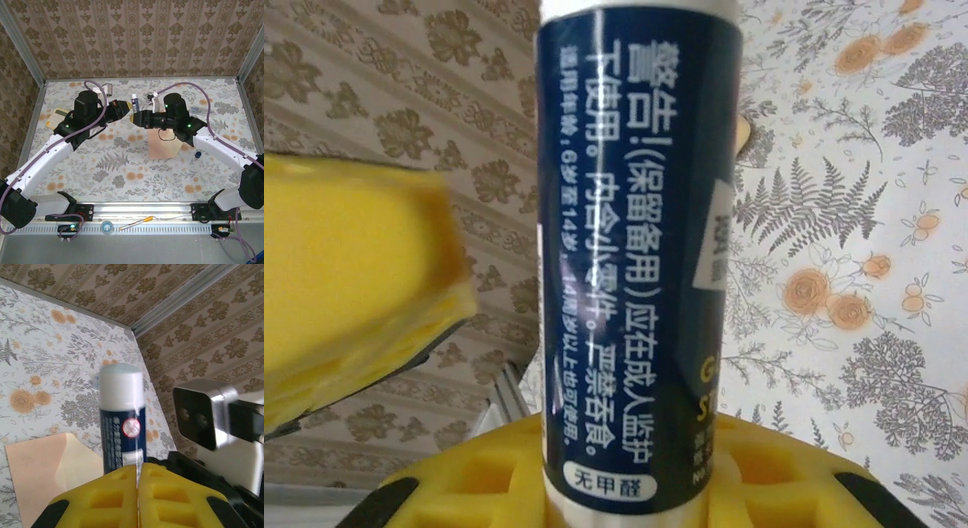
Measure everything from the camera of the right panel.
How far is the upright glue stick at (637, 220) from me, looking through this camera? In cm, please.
Around 4.4 cm.
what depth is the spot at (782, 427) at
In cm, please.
Around 32.8 cm.
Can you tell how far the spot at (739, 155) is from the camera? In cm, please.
Around 48.1 cm.
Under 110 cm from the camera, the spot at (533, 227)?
Yes.
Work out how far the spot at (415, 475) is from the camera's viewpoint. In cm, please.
Around 6.4 cm.
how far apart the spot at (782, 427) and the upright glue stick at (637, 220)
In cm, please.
Around 33.6 cm.
